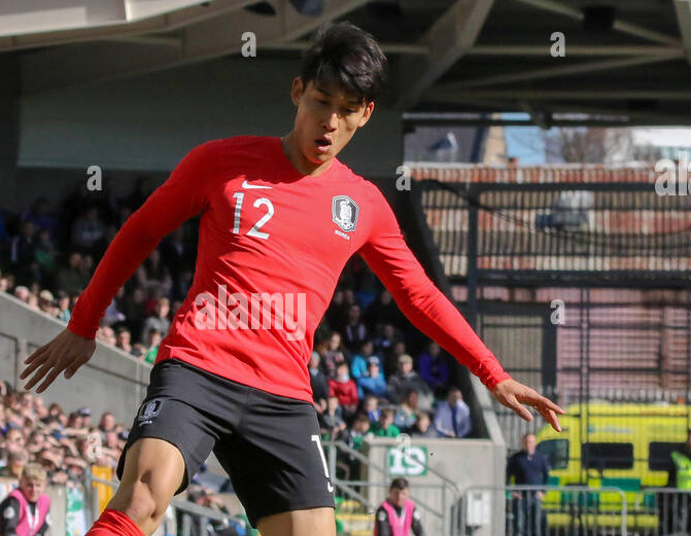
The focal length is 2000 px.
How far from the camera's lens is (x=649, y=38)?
1419 inches

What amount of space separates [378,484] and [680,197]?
13.9m

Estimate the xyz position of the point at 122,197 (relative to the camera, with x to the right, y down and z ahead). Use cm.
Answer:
(-409, -130, 3667)

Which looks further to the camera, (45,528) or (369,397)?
(369,397)

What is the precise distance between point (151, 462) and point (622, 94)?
35.2 m

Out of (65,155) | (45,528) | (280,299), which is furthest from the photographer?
(65,155)

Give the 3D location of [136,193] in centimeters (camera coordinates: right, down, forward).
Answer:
(-379, -135, 3631)

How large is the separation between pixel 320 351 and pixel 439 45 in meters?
7.36

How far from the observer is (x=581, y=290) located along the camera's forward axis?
139ft

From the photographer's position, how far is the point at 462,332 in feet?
23.6

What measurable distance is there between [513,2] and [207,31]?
541cm

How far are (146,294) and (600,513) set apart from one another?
26.4 ft

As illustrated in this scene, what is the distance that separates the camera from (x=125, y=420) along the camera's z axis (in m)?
29.0

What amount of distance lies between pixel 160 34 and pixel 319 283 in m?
29.7

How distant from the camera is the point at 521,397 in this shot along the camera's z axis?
7298 mm

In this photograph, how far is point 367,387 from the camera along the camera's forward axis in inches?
1247

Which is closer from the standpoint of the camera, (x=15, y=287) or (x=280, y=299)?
(x=280, y=299)

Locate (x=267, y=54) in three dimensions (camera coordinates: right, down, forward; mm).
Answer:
(-1503, -4098, 38579)

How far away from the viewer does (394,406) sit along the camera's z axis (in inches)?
1223

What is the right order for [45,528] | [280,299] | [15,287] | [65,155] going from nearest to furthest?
[280,299] → [45,528] → [15,287] → [65,155]

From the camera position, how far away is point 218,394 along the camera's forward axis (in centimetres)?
652

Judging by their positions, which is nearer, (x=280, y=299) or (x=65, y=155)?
(x=280, y=299)

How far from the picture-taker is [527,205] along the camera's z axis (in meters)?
43.0
